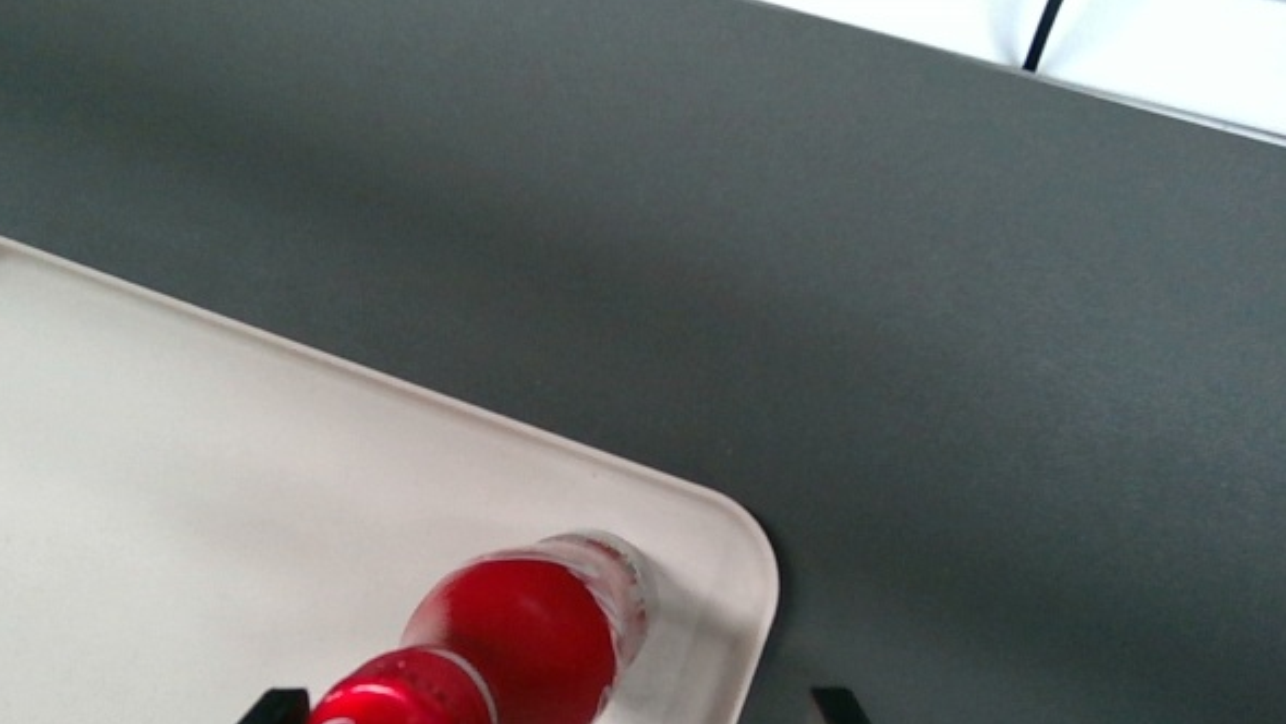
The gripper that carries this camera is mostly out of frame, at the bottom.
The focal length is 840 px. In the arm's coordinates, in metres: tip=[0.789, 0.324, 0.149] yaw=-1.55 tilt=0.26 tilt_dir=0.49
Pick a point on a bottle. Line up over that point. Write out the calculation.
Bottle: at (513, 655)
Going straight down, the gripper lands at: (575, 672)
Error right in the picture ≈ -0.012 m
Error up in the picture ≈ 0.005 m
Picture right, in the arm's axes = (cos(yaw), sin(yaw)) = (cos(-1.55), sin(-1.55)) = (0.021, -1.000)
Picture up, in the arm's axes = (-sin(yaw), cos(yaw)) = (1.000, 0.021)
Move = error right * picture right + error up * picture up = -0.012 * (0.021, -1.000) + 0.005 * (1.000, 0.021) = (0.005, 0.012) m
Goal = tip + move = (0.789, 0.324) + (0.005, 0.012) = (0.794, 0.336) m
Length of the move = sqrt(0.005^2 + 0.012^2) = 0.013 m
Already lined up (within 0.02 m)? 0.013 < 0.02, so yes
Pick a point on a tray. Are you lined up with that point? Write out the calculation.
Tray: at (168, 511)
Going straight down, the gripper lands at: (575, 672)
Error right in the picture ≈ -0.185 m
Error up in the picture ≈ 0.036 m
Picture right, in the arm's axes = (cos(yaw), sin(yaw)) = (cos(-1.55), sin(-1.55)) = (0.021, -1.000)
Picture up, in the arm's axes = (-sin(yaw), cos(yaw)) = (1.000, 0.021)
Move = error right * picture right + error up * picture up = -0.185 * (0.021, -1.000) + 0.036 * (1.000, 0.021) = (0.032, 0.186) m
Goal = tip + move = (0.789, 0.324) + (0.032, 0.186) = (0.821, 0.510) m
Length of the move = sqrt(0.032^2 + 0.186^2) = 0.189 m
Lined up (within 0.02 m)? 0.189 >= 0.02, so no
